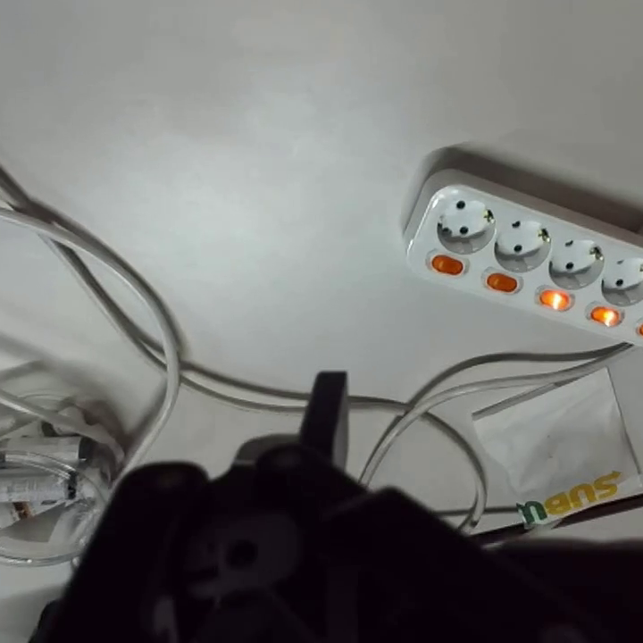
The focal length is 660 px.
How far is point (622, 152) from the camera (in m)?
0.466
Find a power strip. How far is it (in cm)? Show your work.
Position in the image: (510, 248)
Opposite edges: (592, 332), (627, 230)
Apparent size = sqrt((627 - 592)^2 + (332 - 230)^2) = 108 px
True size: about 7.9 cm
Distance = focal length * true size / apparent size = 660 * 7.9 / 108 = 48.3 cm
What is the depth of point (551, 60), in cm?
42.8
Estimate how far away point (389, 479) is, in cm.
61.1
